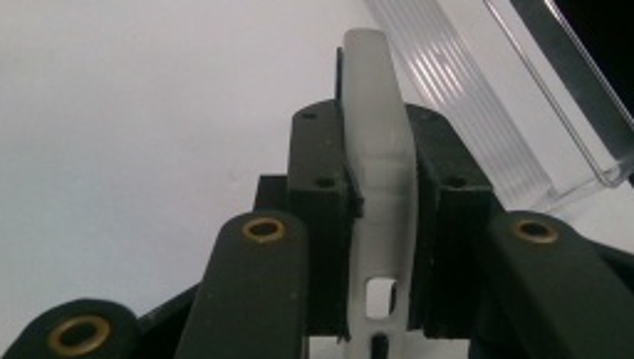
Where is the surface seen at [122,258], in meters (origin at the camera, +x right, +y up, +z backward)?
(-0.071, -0.029, -0.198)

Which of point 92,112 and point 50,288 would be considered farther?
point 92,112

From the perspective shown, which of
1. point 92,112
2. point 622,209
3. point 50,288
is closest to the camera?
point 50,288

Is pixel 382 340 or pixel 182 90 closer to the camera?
pixel 382 340

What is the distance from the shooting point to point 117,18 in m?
0.242

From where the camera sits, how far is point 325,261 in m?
0.086

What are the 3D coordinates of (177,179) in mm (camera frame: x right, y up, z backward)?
(-59, 0, -225)

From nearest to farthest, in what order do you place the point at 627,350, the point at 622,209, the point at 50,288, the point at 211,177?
the point at 627,350, the point at 50,288, the point at 211,177, the point at 622,209

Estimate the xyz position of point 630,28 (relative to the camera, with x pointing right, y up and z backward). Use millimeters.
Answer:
(397, 192, -671)

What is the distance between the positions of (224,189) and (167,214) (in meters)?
0.030

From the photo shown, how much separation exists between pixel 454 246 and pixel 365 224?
1.4 centimetres

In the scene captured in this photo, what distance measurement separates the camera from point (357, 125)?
0.094 metres

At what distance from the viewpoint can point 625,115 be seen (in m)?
0.363

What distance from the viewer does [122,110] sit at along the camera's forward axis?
0.224 m

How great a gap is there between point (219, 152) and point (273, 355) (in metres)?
0.195

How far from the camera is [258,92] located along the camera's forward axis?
0.273 m

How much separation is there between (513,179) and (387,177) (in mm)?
318

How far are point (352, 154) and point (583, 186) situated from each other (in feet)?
0.939

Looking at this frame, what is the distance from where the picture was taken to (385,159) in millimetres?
86

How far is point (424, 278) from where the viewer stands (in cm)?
8.8

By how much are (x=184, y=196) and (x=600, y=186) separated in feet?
0.796

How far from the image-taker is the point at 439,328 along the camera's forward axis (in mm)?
90

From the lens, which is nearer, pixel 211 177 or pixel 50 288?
pixel 50 288
